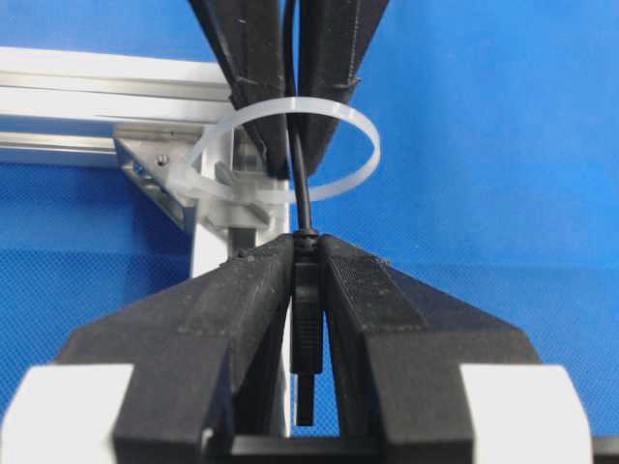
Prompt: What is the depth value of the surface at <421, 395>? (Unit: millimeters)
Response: 65 millimeters

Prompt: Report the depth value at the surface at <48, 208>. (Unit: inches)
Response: 8.5 inches

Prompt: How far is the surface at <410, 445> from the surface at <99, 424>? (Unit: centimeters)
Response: 3.1 centimeters

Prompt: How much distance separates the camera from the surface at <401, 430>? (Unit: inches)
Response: 2.4 inches

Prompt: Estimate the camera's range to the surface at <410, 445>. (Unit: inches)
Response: 2.4 inches

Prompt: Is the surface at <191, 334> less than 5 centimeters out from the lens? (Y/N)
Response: N

